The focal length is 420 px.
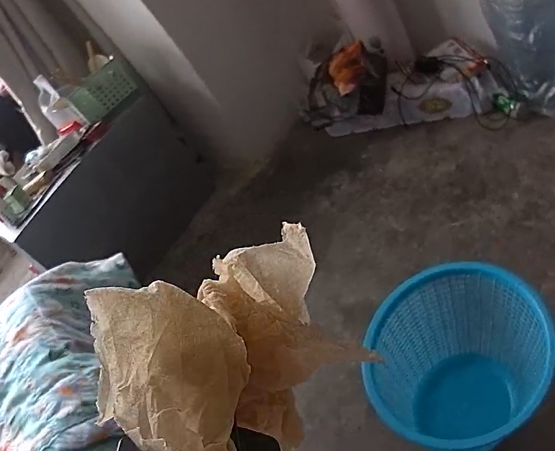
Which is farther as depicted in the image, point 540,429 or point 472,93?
point 472,93

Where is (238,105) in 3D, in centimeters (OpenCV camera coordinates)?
(-10.8, -37.3, 126.5)

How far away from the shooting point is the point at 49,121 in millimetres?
1202

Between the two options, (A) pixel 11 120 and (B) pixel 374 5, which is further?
(A) pixel 11 120

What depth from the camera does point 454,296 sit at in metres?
0.562

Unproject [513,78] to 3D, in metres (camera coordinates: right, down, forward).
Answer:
(0.648, -0.420, 0.965)

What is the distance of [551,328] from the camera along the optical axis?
1.344ft

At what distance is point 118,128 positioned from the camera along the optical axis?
109.1 centimetres

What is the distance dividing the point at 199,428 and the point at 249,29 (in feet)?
4.407

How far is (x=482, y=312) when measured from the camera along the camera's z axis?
56.1 centimetres

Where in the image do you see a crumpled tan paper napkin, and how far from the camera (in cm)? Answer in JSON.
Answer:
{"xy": [193, 357], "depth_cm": 8.3}

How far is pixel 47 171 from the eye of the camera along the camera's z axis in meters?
1.052

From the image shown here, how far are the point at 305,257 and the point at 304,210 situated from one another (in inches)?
39.10

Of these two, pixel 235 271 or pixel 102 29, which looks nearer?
pixel 235 271

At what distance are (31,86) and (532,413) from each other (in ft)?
4.780

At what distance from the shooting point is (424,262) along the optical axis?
0.824 meters

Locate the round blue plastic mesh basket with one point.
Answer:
(463, 360)

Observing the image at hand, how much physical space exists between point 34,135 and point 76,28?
42.3 cm

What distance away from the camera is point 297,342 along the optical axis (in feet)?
0.323
